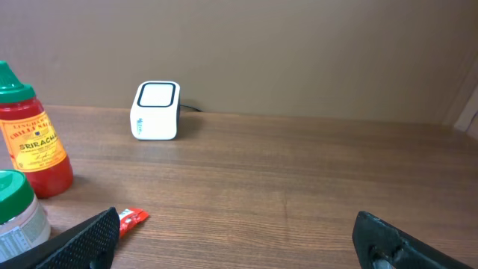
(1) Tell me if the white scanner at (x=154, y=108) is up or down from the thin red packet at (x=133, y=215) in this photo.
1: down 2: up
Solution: 2: up
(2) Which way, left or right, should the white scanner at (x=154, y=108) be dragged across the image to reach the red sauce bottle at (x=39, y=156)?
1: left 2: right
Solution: 1: left
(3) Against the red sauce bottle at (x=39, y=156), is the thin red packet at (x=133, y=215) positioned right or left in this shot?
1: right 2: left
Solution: 1: right
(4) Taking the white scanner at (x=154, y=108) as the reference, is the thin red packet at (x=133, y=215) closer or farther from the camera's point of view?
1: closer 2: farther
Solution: 1: closer
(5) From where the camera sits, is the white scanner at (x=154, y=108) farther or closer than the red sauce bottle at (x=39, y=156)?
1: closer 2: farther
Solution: 2: farther
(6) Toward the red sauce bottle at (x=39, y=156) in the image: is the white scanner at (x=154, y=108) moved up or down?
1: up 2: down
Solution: 2: down
